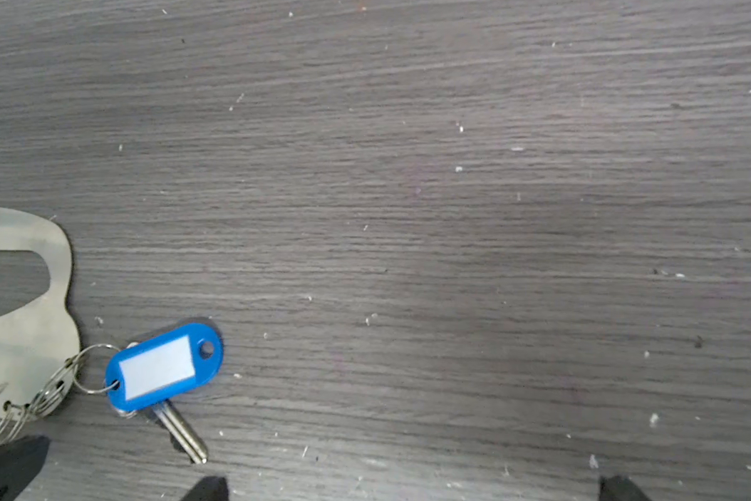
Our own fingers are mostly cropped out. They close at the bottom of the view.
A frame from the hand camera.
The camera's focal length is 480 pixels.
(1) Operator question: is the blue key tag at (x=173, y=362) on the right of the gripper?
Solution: no
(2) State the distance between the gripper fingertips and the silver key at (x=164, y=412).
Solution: Around 12.9 centimeters, I'd say.
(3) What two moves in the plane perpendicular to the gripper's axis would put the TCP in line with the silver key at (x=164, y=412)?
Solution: Aligning the claw with the silver key at (x=164, y=412) in the gripper frame takes 9.3 centimeters to the left and 5.3 centimeters down.
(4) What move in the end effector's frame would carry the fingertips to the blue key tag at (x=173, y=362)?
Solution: Shift 8.9 centimeters to the left, 3.6 centimeters down and 7.8 centimeters forward.
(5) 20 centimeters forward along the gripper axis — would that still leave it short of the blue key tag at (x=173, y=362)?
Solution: no
